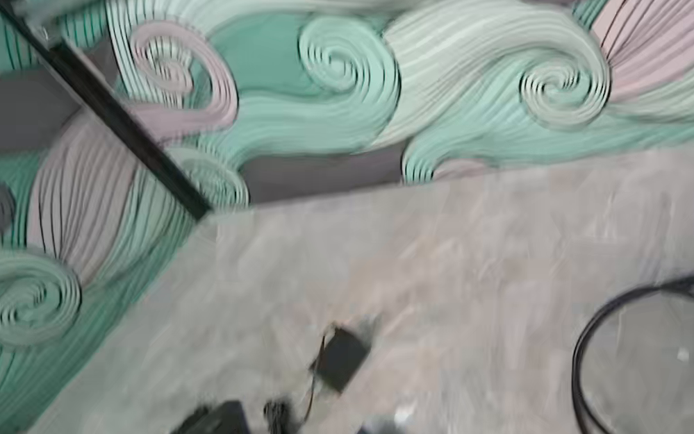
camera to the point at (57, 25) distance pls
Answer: 32.3in
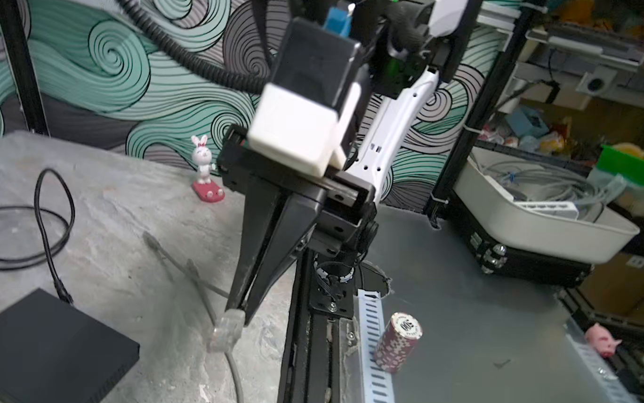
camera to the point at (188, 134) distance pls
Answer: 30.8in
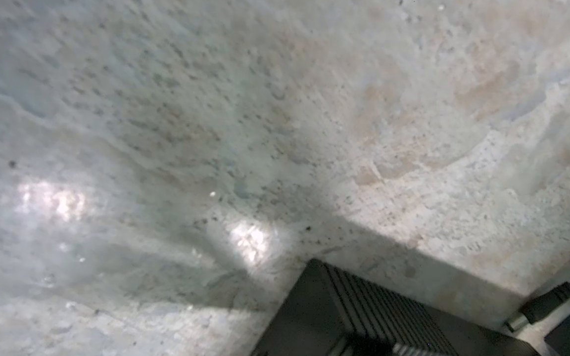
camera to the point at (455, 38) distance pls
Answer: 3.4in
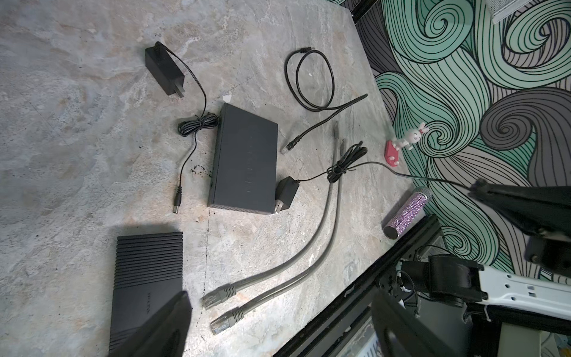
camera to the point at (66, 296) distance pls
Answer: 8.1in
